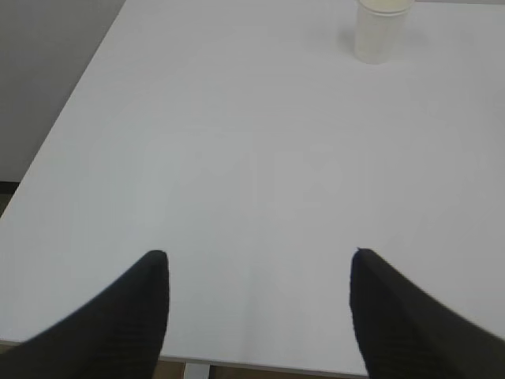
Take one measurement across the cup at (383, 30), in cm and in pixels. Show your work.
Physical size ≈ 5.7 cm
Endpoints: (355, 28), (399, 32)
Size in pixels = √((399 − 355)² + (32 − 28)²) = 44 px
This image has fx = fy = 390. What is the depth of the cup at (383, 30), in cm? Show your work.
Depth = focal length × physical size ÷ size in pixels = 390 × 5.7 ÷ 44 = 50.5 cm
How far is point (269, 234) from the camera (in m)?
0.382
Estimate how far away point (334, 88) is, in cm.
52.9
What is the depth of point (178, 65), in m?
0.559
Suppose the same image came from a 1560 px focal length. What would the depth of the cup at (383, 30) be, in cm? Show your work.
Depth = focal length × physical size ÷ size in pixels = 1560 × 5.7 ÷ 44 = 202.1 cm
